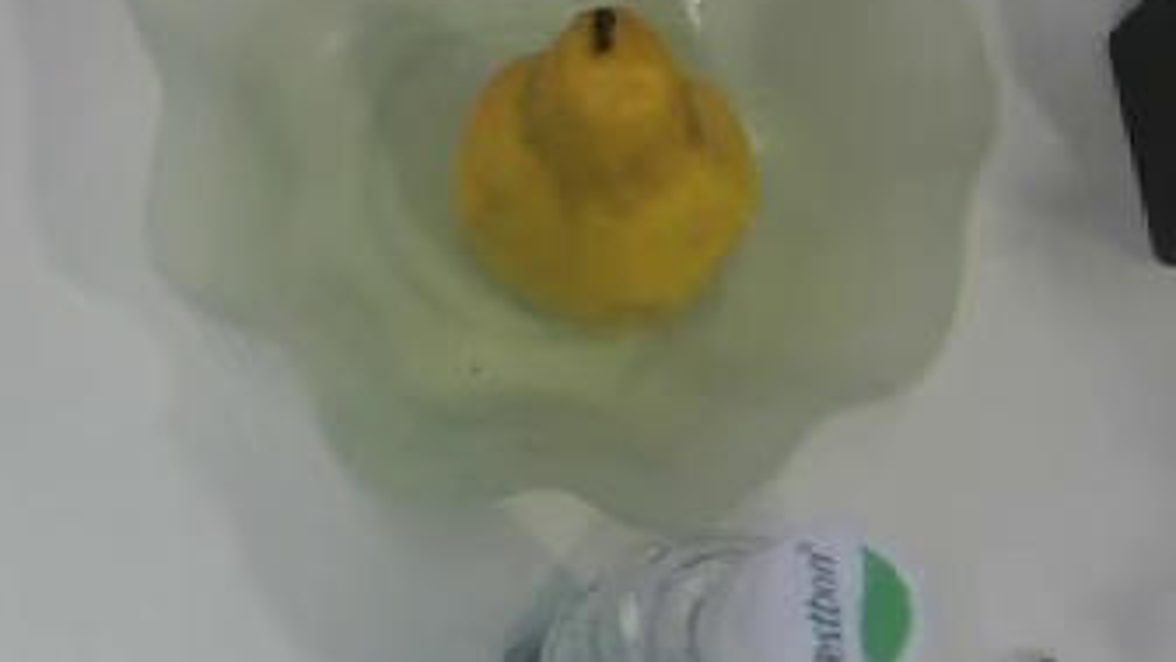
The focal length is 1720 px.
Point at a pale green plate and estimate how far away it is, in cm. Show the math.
Location: (327, 19)
Edges: (155, 168), (978, 168)
Apparent size = 978 - 155 = 823 px
Physical size ~ 20.4 cm
Depth = focal length * physical size / apparent size = 1720 * 20.4 / 823 = 42.6 cm
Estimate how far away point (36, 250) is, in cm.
44.9
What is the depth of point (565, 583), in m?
0.456
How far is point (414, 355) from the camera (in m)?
0.459
